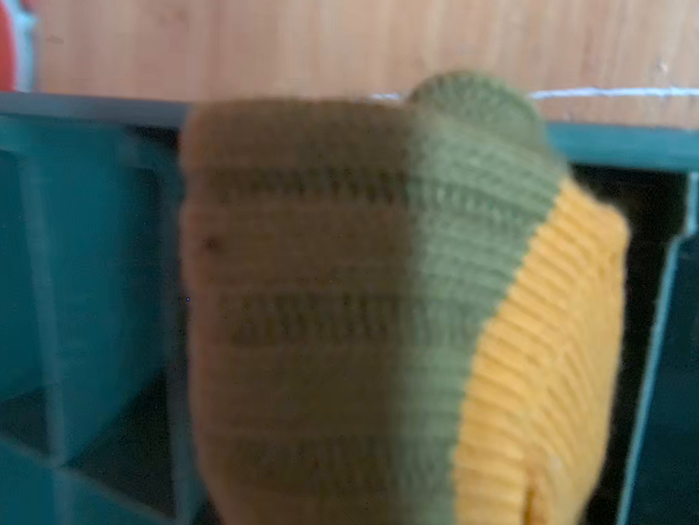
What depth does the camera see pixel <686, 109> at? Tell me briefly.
12 centimeters from the camera.
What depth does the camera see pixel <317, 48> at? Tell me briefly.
18 centimeters from the camera.
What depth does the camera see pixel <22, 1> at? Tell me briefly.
28 centimeters from the camera.
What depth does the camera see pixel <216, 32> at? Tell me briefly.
20 centimeters from the camera.
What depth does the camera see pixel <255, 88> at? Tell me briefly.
20 centimeters from the camera.
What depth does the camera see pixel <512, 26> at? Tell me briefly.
14 centimeters from the camera.
